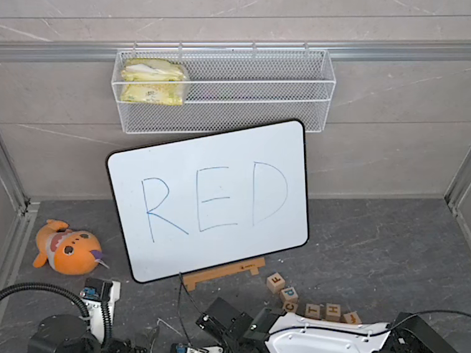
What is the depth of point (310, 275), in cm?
108.2
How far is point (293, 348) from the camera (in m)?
0.62
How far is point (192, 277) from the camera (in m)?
1.02
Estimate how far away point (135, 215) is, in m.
0.93
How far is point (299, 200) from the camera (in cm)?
101.3
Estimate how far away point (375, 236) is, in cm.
115.4
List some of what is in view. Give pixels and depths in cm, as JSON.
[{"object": "wooden easel stand", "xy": [254, 266], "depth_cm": 104.0}, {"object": "orange plush toy", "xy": [72, 252], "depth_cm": 101.2}, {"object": "white dry-erase board", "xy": [193, 204], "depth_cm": 95.3}]
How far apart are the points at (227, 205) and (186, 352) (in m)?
0.34
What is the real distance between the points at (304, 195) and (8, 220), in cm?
80.9
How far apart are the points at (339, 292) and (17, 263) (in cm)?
78.7
